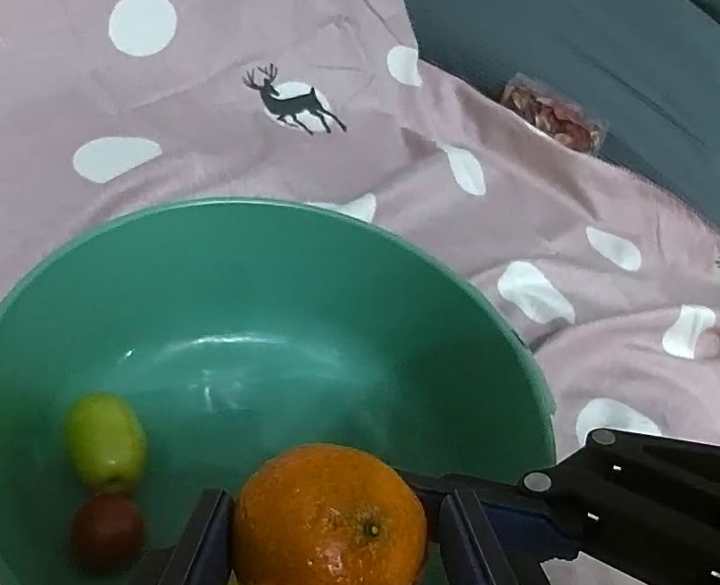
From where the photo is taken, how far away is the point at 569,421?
1.021ft

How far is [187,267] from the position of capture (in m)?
0.245

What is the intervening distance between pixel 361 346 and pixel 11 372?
16.6cm

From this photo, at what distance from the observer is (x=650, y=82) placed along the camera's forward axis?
0.590m

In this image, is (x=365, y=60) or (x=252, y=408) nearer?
(x=252, y=408)

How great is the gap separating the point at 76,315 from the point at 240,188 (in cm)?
19.0

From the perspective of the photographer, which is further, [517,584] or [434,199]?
[434,199]

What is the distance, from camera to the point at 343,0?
53.9 cm

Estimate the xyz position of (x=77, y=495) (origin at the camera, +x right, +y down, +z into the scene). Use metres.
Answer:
(-0.114, 0.079, 0.188)

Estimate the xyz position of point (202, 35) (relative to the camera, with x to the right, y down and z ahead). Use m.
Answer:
(-0.152, -0.259, 0.488)

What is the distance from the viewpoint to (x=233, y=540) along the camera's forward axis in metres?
0.101

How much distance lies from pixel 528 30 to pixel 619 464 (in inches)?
24.74

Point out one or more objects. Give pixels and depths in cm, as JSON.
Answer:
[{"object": "dark red fruit", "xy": [107, 530], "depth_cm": 17.3}]

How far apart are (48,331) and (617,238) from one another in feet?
1.820

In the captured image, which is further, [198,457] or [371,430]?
[371,430]

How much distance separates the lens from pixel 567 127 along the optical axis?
567mm

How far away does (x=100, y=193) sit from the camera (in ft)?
1.115

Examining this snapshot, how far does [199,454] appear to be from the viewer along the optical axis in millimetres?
229
